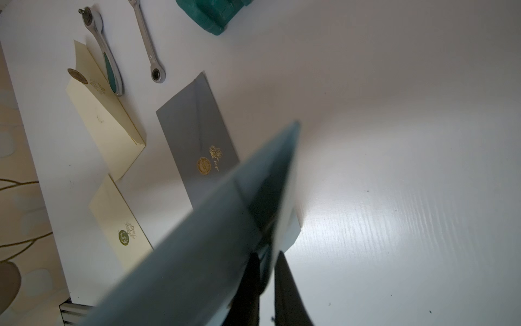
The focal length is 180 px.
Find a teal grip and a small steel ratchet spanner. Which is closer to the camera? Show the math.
Teal grip: at (107, 63), depth: about 32.3 cm
Small steel ratchet spanner: at (156, 69), depth: about 28.4 cm
Depths: 28.4 < 32.3
Closer to the camera: small steel ratchet spanner
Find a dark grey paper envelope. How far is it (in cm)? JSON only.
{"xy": [188, 116], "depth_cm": 28.0}
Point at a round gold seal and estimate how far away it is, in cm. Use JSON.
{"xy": [203, 163], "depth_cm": 27.9}
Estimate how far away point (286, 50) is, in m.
0.218
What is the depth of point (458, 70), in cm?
16.5
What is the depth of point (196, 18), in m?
0.207
